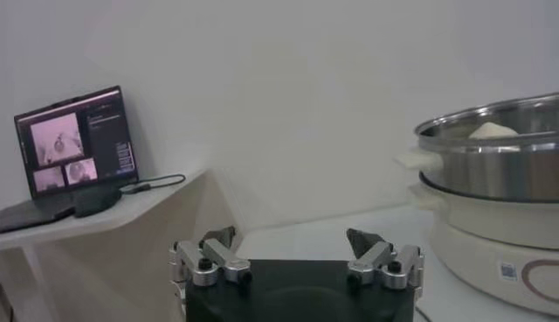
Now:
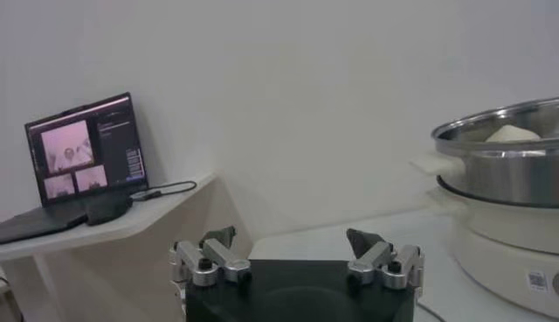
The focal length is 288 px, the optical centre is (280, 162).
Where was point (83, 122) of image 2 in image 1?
[73, 115]
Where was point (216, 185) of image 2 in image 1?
[206, 179]
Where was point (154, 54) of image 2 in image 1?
[144, 48]
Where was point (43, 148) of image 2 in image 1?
[32, 140]
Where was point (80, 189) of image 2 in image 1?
[70, 182]
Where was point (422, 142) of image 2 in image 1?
[406, 139]
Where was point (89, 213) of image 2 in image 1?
[77, 206]
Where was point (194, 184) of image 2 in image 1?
[183, 177]
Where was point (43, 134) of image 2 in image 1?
[32, 126]
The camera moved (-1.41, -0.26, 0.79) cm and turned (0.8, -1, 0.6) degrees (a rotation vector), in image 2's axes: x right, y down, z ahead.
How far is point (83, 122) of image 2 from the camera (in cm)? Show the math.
Match in image 1: (73, 115)
Lens distortion: small
Corrected for the turn = (73, 115) rotated by (-0.8, 1, -0.6) degrees = (81, 122)
Shift in x = 81 - 83 = -2 px, too small to triangulate
Depth by eye ~ 78.3 cm
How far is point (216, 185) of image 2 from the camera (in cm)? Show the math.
Match in image 1: (206, 179)
Lens distortion: small
Corrected for the turn = (206, 179) rotated by (-0.8, 1, -0.6) degrees = (211, 184)
Shift in x = 211 - 216 = -5 px, too small to triangulate
Depth by eye ~ 77.8 cm
